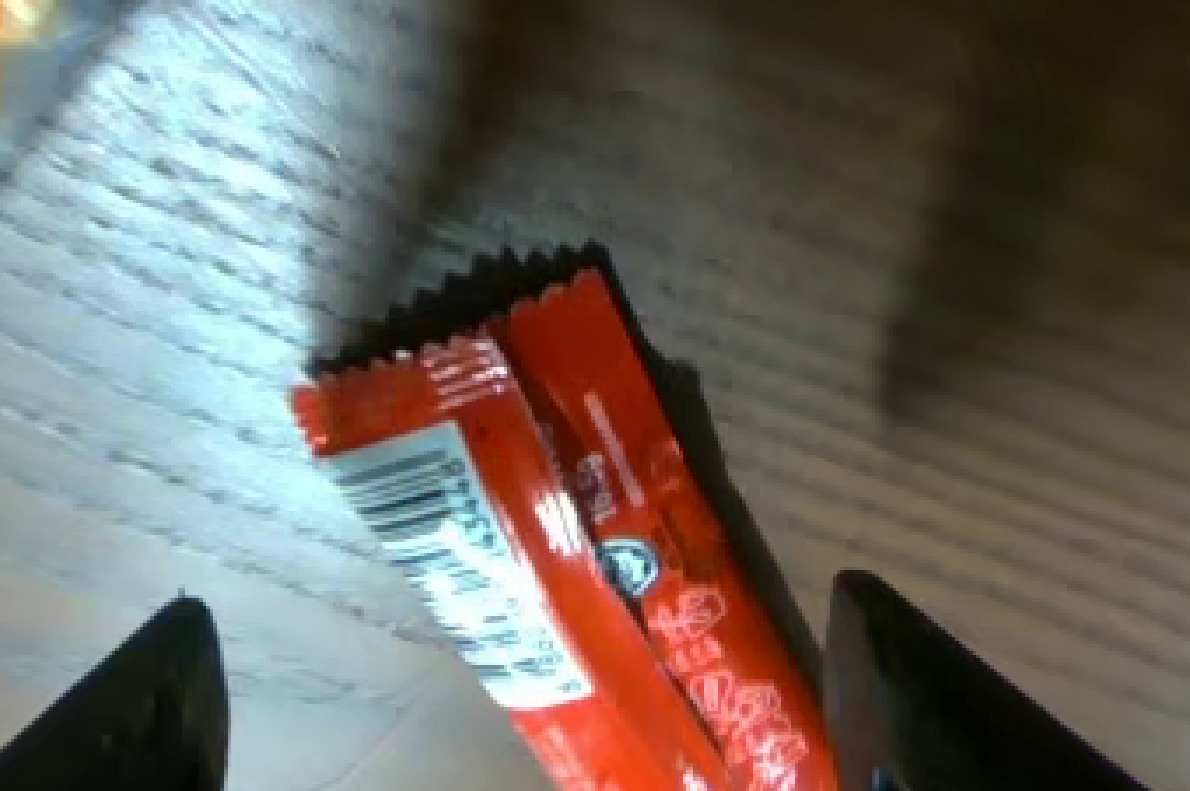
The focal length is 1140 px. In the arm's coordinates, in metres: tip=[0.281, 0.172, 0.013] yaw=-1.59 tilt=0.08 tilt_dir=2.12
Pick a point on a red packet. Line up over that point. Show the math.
Red packet: at (495, 446)
Going straight down, the gripper lands at: (508, 552)
Error right in the image ≈ -0.002 m
Error up in the image ≈ 0.011 m
Image right, in the arm's axes = (cos(yaw), sin(yaw)) = (cos(-1.59), sin(-1.59)) = (-0.019, -1.000)
Image up, in the arm's axes = (-sin(yaw), cos(yaw)) = (1.000, -0.019)
Move = error right × image right + error up × image up = -0.002 × (-0.019, -1.000) + 0.011 × (1.000, -0.019) = (0.011, 0.002) m
Target = tip + move = (0.281, 0.172) + (0.011, 0.002) = (0.292, 0.174) m
Distance to move = √(0.011² + 0.002²) = 0.011 m
Lined up before moving (within 0.02 m)? 0.011 < 0.02, so yes
